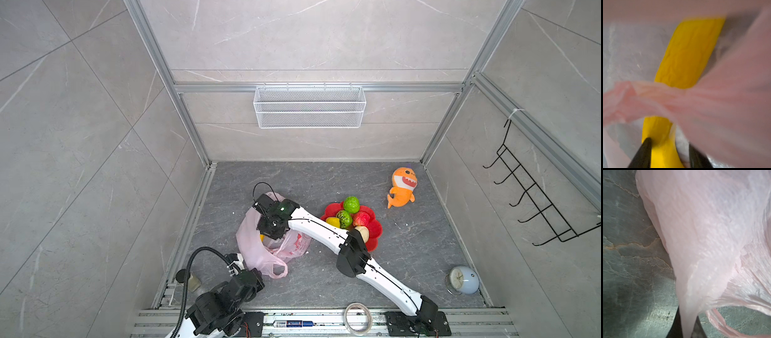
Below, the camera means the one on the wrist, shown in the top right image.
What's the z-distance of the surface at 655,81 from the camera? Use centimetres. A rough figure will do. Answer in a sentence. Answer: The camera sees the surface at 655,81 at a depth of 10 cm.
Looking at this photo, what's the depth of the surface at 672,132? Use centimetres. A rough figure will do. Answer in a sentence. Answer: The surface at 672,132 has a depth from the camera of 11 cm.
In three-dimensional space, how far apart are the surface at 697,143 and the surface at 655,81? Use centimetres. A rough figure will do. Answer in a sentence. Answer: Going straight from the surface at 697,143 to the surface at 655,81 covers 8 cm.
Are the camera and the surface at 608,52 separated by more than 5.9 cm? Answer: Yes.
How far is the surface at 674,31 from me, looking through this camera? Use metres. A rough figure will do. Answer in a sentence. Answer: The z-distance from the camera to the surface at 674,31 is 0.08 m.
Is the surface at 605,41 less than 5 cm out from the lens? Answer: No.
